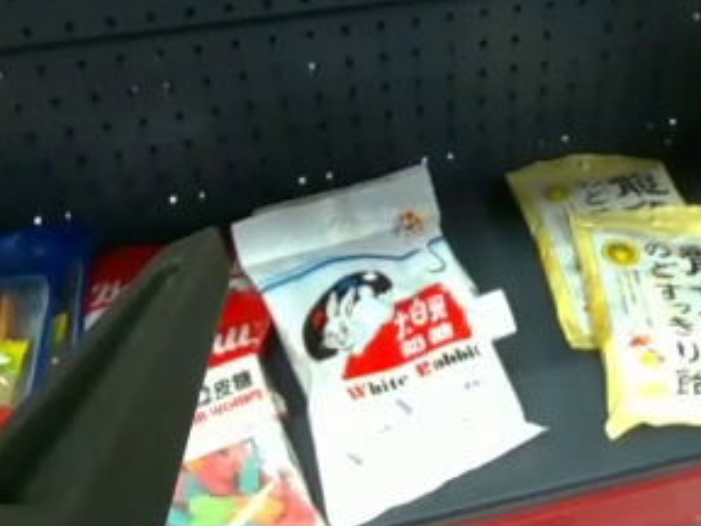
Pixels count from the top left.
Give a pixel on a white candy bag, and its distance along the optical axis in centimeters.
Answer:
[385, 347], 49.3 cm
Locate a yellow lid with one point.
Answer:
I can't tell, because I don't see any yellow lid.
What's the distance between point [198, 157] and point [268, 468] in centimeters?
Answer:
24.2 cm
What's the camera depth reading for point [120, 125] in centimeters?
Answer:
57.4 cm
